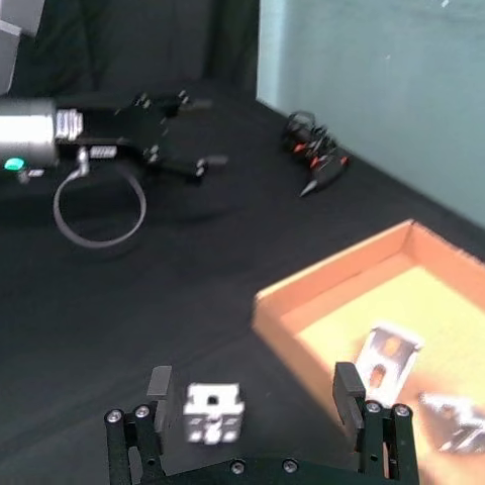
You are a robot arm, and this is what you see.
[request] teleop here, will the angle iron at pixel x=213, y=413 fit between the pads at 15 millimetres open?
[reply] Nope
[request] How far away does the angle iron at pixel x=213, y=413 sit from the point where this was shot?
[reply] ~241 millimetres
